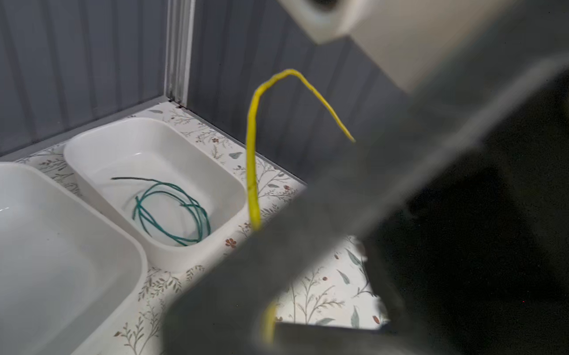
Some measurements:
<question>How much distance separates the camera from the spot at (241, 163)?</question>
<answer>57.6 cm</answer>
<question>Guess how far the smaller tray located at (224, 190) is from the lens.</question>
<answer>45.2 cm</answer>
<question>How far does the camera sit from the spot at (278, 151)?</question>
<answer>66.3 cm</answer>
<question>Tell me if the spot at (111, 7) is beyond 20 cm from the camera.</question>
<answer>yep</answer>
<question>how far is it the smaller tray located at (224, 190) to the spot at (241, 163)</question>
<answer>13.2 cm</answer>
